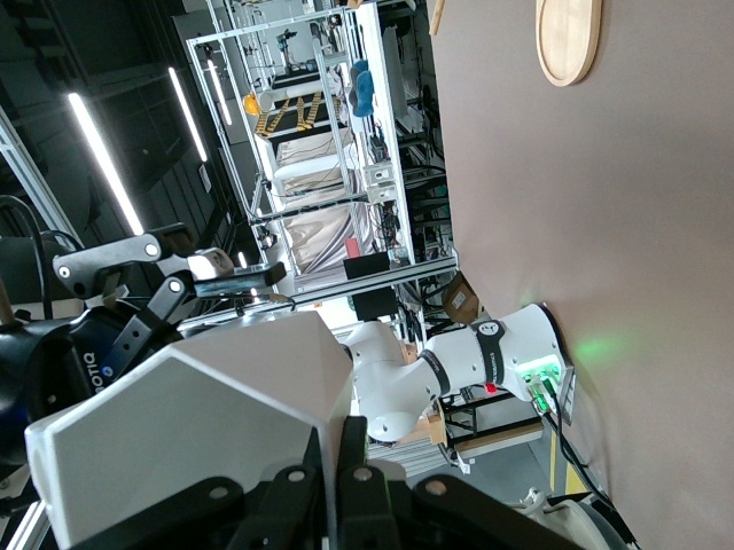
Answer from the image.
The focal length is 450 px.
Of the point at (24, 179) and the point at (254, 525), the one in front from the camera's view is the point at (254, 525).
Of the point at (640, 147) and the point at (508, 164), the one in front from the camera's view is the point at (640, 147).
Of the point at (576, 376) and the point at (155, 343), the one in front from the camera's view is the point at (155, 343).
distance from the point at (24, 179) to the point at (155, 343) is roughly 1.429 m
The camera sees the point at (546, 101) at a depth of 0.689 m.
